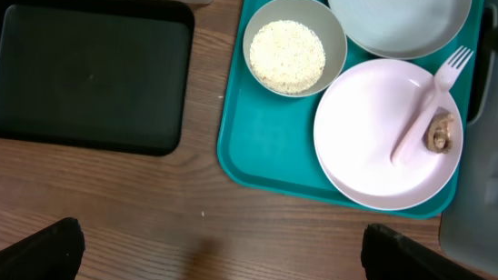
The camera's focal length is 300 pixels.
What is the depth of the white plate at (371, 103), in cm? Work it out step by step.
True size: about 18.6 cm
Opposite edges: (334, 81), (441, 188)
Size in pixels = sqrt((441 - 334)^2 + (188 - 81)^2) = 151 px
Depth = focal length * true size / size in pixels = 300 * 18.6 / 151 = 37.0 cm
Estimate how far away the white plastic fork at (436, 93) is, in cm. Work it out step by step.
True size: about 16.6 cm
Opposite edges: (396, 164), (464, 47)
Size in pixels = sqrt((464 - 396)^2 + (164 - 47)^2) = 135 px
Depth = focal length * true size / size in pixels = 300 * 16.6 / 135 = 36.9 cm
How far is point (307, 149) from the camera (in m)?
0.379
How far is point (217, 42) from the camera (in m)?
0.390
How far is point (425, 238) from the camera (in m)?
0.375
